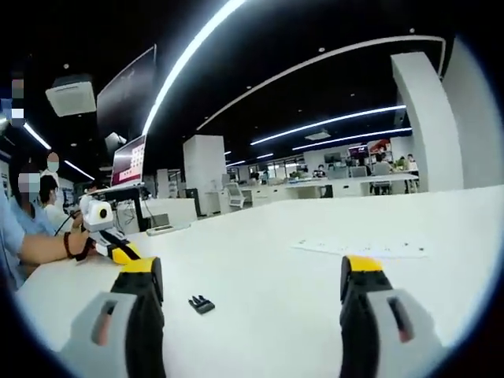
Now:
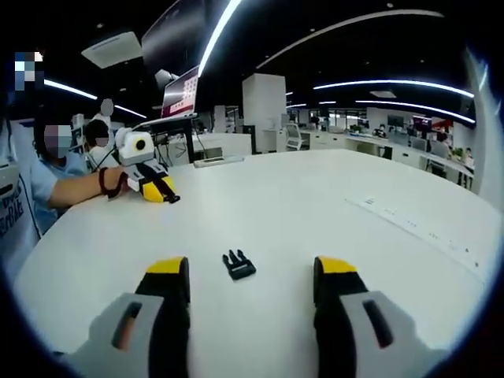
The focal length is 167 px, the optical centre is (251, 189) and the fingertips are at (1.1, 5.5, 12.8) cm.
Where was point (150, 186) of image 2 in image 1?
[118, 251]
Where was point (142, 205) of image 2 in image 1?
[111, 269]
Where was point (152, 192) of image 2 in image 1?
[121, 256]
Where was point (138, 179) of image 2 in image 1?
[106, 245]
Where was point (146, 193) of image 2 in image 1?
[116, 257]
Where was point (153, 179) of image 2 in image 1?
[120, 245]
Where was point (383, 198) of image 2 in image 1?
[327, 235]
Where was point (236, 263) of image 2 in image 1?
[199, 304]
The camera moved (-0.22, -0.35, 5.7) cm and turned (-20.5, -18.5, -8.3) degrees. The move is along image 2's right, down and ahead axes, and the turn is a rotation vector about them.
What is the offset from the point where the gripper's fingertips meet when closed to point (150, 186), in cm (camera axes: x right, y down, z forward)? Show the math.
In image 1: (118, 251)
Lens distortion: too large to triangulate
Estimated depth ≈ 25.6 cm
Right of the camera ≈ -18.0 cm
Down from the camera ≈ -0.6 cm
From the fingertips = (right, down, depth) − fingertips = (-18.0, -0.6, 25.6) − (1.1, 5.5, 12.8) = (-19.1, -6.1, 12.8) cm
Between the fingers? no
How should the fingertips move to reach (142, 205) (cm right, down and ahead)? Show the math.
In image 1: (111, 269)
Lens distortion: too large to triangulate
Estimated depth ≈ 24.5 cm
Right of the camera ≈ -19.1 cm
Down from the camera ≈ 2.8 cm
From the fingertips = (right, down, depth) − fingertips = (-19.1, 2.8, 24.5) − (1.1, 5.5, 12.8) = (-20.2, -2.7, 11.7) cm
Between the fingers? no
